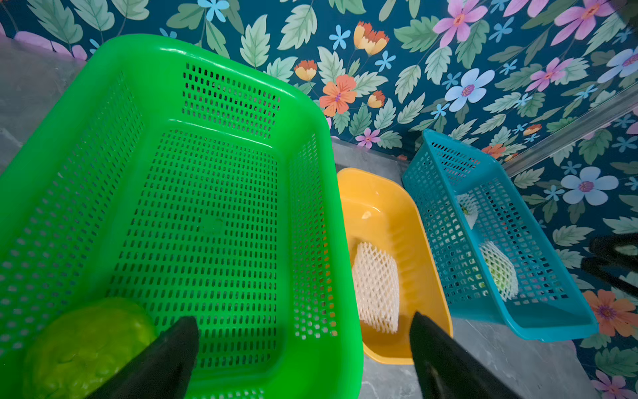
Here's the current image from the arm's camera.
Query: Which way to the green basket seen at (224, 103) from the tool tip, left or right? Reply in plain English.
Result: My answer: left.
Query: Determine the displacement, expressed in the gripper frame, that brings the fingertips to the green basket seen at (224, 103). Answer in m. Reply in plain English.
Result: It's 0.120 m to the left, 0.060 m up and 0.285 m forward in the gripper's frame.
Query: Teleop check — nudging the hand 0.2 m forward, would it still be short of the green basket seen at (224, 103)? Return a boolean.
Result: true
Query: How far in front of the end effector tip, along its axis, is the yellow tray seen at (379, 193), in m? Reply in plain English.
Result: About 0.297 m, forward only.
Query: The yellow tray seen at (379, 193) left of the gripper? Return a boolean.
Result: false
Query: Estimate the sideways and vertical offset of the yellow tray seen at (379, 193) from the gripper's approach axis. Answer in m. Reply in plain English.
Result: To center the yellow tray seen at (379, 193) on the tool axis, the gripper moves 0.127 m to the right and 0.080 m down.
